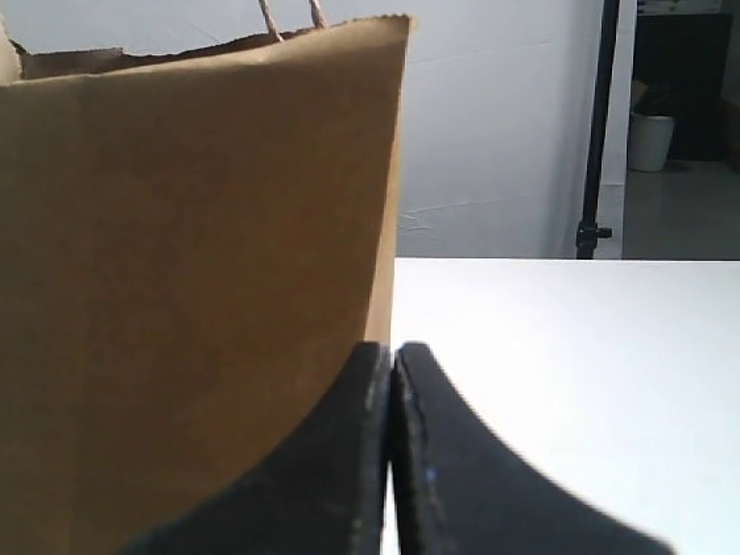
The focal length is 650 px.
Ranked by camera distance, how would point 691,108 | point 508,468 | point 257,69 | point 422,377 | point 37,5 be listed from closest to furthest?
point 508,468, point 422,377, point 257,69, point 37,5, point 691,108

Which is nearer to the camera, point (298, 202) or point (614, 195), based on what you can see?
point (298, 202)

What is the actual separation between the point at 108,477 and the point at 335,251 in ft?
0.302

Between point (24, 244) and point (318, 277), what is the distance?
0.079 metres

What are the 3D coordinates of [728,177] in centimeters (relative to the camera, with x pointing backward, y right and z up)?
(-330.3, 183.9, 51.5)

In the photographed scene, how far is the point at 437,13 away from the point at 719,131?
3.310 metres

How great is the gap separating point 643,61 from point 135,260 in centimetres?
382.4

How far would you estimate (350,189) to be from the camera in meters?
0.165

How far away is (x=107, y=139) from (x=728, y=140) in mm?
3877

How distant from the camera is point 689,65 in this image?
3447 mm

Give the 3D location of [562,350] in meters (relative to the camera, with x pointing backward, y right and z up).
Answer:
(-0.555, 0.164, -0.061)

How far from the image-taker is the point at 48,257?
17.7 centimetres

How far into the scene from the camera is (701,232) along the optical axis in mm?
2669

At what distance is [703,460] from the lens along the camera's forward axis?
0.433m

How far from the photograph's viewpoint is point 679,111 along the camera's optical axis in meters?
3.547

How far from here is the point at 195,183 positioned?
167 mm

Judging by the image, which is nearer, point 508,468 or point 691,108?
point 508,468

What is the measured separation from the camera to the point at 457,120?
94.1cm

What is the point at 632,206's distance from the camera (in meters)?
2.959

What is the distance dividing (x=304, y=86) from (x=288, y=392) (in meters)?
0.082

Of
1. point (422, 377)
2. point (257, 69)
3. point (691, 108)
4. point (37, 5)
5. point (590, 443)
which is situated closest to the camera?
point (422, 377)

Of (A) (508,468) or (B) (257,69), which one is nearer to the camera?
(A) (508,468)

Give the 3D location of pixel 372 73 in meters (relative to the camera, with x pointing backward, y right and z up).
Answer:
(-0.156, 0.001, 0.050)
